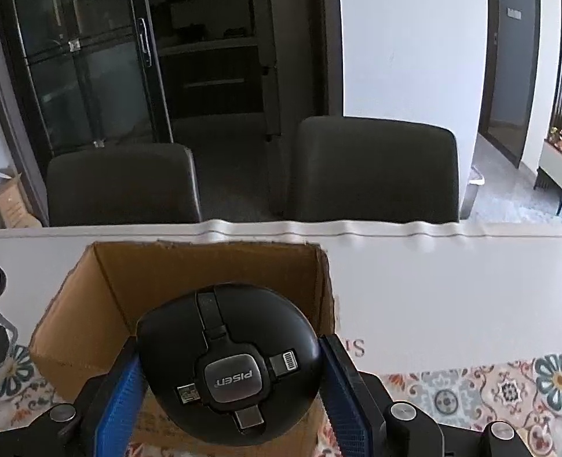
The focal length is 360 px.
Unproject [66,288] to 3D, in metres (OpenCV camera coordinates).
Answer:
(-0.191, 0.053, 0.275)

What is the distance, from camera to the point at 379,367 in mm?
375

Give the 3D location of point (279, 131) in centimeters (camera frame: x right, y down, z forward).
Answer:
(0.0, -45.0, 161.9)

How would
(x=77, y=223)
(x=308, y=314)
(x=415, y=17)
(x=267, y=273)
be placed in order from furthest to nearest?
(x=415, y=17), (x=77, y=223), (x=308, y=314), (x=267, y=273)

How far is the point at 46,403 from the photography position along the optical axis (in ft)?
1.048

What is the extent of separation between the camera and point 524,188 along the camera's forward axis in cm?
224.3

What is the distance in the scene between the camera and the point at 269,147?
1.675 meters

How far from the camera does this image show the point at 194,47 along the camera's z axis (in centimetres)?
283.3

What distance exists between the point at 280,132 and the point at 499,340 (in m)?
1.394

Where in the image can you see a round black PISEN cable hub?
[229, 368]

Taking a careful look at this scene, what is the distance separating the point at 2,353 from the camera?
103 mm

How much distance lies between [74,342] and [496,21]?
3.991 meters

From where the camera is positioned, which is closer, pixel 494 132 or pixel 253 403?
pixel 253 403

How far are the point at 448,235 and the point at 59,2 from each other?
5.440 feet

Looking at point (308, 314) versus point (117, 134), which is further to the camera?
point (117, 134)

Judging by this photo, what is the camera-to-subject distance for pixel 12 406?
0.307 m

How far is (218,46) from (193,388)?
3.245 m

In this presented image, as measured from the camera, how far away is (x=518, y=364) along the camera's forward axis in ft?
1.170
